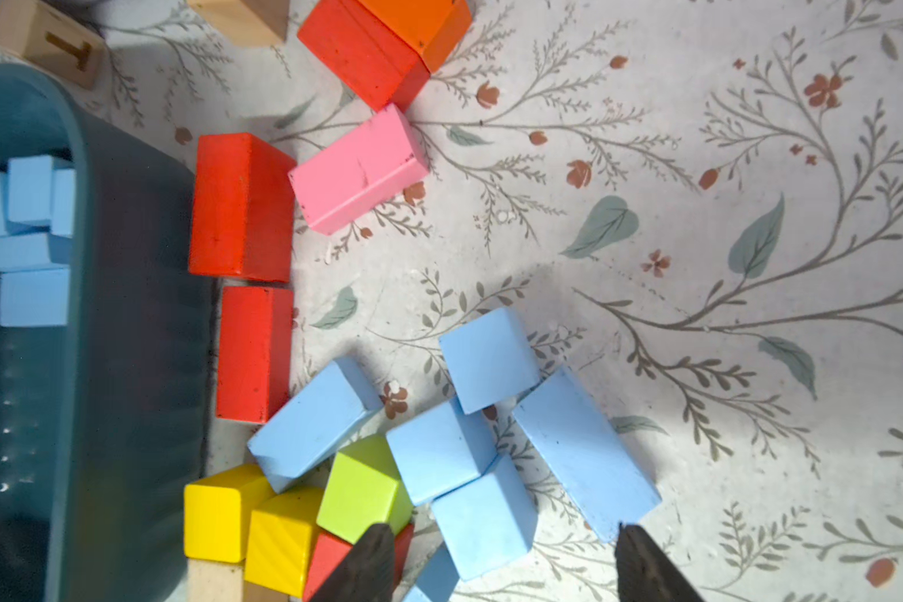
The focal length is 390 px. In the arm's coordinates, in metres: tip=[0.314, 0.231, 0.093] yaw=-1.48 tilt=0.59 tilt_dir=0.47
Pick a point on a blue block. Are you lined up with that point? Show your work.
Blue block: at (573, 435)
Where the gripper would land: (550, 467)
Error right in the picture ~ 0.012 m
Error up in the picture ~ 0.017 m
Picture right, in the arm's axes = (cos(yaw), sin(yaw)) = (cos(-1.48), sin(-1.48)) = (0.091, -0.996)
Picture up, in the arm's axes = (-sin(yaw), cos(yaw)) = (0.996, 0.091)
Move = error right * picture right + error up * picture up = 0.012 * (0.091, -0.996) + 0.017 * (0.996, 0.091) = (0.018, -0.010) m
New position = tip + move = (0.314, 0.231) + (0.018, -0.010) = (0.332, 0.221) m
Length of the move = sqrt(0.018**2 + (-0.010)**2) = 0.021 m
Lined up (within 0.02 m)? 0.021 >= 0.02, so no
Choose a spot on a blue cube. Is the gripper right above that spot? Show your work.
Blue cube: at (304, 432)
Where the gripper would land: (550, 467)
Error right in the picture ~ -0.110 m
Error up in the picture ~ 0.013 m
Picture right, in the arm's axes = (cos(yaw), sin(yaw)) = (cos(-1.48), sin(-1.48)) = (0.091, -0.996)
Picture up, in the arm's axes = (-sin(yaw), cos(yaw)) = (0.996, 0.091)
Move = error right * picture right + error up * picture up = -0.110 * (0.091, -0.996) + 0.013 * (0.996, 0.091) = (0.003, 0.111) m
New position = tip + move = (0.314, 0.231) + (0.003, 0.111) = (0.317, 0.342) m
Length of the move = sqrt(0.003**2 + 0.111**2) = 0.111 m
Lined up (within 0.02 m)? 0.111 >= 0.02, so no
